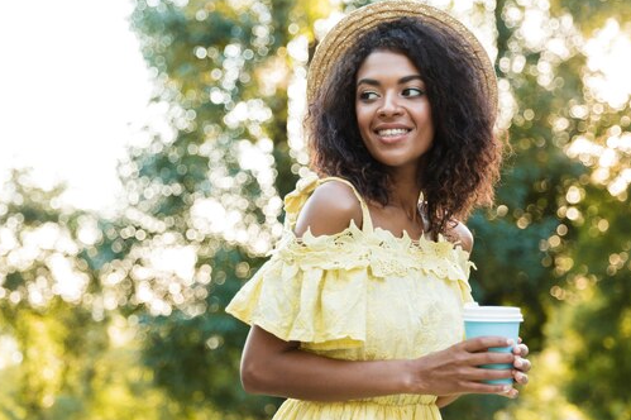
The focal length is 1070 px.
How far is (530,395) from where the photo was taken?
21584 mm

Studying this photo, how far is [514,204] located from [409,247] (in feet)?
41.2

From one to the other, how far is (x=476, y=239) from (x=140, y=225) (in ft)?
17.1

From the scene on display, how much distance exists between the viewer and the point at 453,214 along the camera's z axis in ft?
10.0

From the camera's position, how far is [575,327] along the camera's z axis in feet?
60.8

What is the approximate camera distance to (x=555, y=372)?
80.3 feet

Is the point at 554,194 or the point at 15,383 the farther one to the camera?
the point at 15,383

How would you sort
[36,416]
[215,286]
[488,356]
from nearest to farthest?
[488,356] → [215,286] → [36,416]

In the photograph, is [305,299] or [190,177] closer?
[305,299]

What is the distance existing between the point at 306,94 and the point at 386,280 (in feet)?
2.46

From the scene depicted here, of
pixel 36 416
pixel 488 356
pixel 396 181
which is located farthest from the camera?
pixel 36 416

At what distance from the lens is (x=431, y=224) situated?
2.99 m

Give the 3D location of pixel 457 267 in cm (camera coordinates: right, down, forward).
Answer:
(39, 16, 294)

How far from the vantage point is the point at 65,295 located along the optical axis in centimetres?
2145

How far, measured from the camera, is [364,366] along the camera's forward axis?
2.54m

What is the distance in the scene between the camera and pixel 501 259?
48.4 feet

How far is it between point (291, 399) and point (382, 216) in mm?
525

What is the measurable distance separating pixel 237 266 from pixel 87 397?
1208cm

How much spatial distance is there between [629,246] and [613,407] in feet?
14.2

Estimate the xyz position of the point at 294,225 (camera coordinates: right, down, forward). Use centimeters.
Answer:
(-5, 4, 273)

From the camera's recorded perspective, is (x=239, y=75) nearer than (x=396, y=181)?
No

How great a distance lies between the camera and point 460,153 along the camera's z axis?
295cm

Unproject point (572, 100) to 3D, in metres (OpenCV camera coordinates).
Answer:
(4.06, -1.73, 16.92)
